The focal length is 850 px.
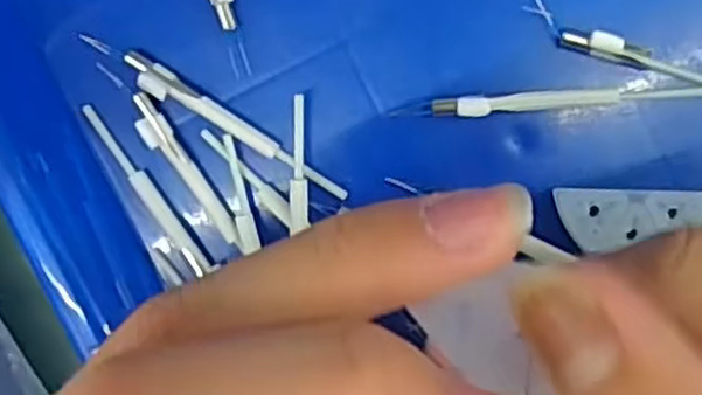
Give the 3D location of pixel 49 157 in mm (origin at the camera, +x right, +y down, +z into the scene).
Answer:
(-80, -11, 224)

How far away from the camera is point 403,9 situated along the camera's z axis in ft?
0.739

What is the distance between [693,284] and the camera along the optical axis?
12.2cm

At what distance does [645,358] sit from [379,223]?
0.039 meters

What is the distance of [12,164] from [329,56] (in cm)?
8.7

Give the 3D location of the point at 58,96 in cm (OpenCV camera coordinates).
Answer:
(-7.9, -2.8, 22.9)

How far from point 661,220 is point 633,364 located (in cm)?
11.8

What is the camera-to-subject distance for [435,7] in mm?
225

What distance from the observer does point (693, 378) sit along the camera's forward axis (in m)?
0.109

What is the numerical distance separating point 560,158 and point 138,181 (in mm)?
115

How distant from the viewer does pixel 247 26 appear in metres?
0.225

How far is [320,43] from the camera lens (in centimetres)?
22.7

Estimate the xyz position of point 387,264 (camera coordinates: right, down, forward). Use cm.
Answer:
(0.5, 0.9, 11.7)

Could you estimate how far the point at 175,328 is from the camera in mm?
118

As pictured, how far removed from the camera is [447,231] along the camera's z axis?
0.120 m

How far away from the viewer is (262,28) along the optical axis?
0.739 ft

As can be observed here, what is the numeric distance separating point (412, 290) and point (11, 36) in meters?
0.154
